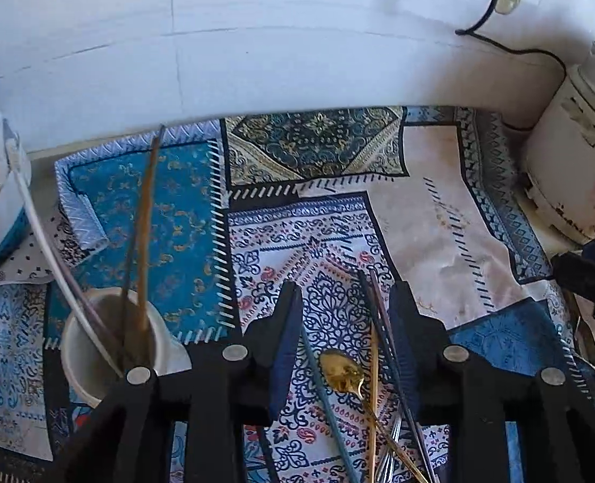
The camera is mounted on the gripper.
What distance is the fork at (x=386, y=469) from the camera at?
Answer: Around 23.9cm.
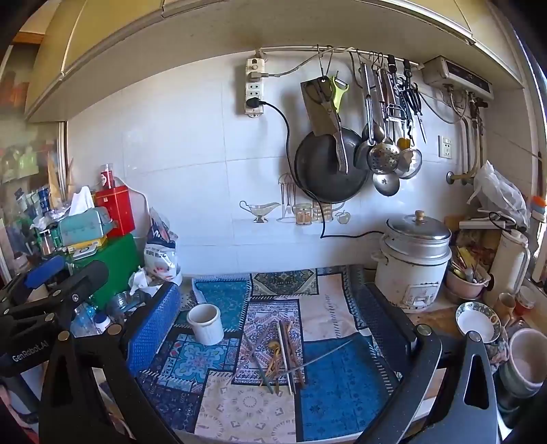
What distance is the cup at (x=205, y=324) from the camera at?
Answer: Around 47.8cm.
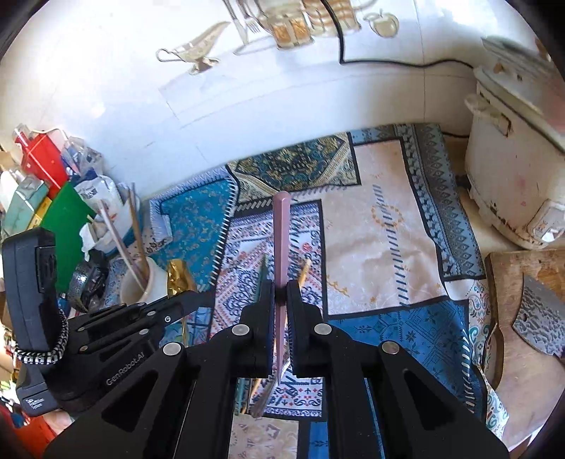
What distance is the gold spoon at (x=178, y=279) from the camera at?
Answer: Around 17.3cm.
